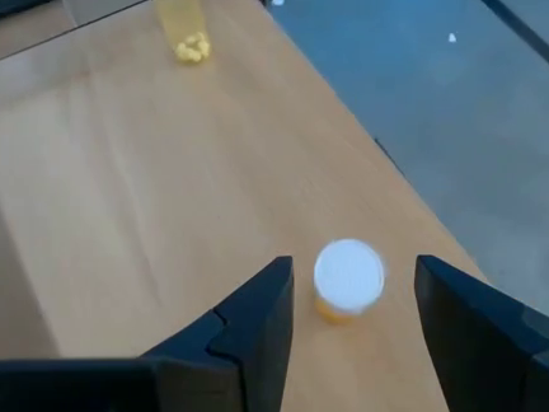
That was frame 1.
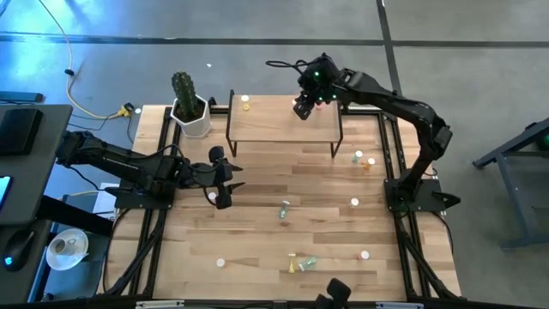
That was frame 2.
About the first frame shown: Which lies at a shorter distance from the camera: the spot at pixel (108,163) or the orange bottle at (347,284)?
The orange bottle at (347,284).
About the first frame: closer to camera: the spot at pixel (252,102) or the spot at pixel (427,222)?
The spot at pixel (427,222).
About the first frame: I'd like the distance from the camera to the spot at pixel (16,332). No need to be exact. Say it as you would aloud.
Thirty-six centimetres.
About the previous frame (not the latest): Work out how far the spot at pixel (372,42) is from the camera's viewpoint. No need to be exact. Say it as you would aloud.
One hundred fifty-five centimetres.
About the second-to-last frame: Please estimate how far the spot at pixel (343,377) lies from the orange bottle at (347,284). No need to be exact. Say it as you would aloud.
Seven centimetres.
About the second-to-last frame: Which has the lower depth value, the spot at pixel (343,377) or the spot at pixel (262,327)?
The spot at pixel (262,327).
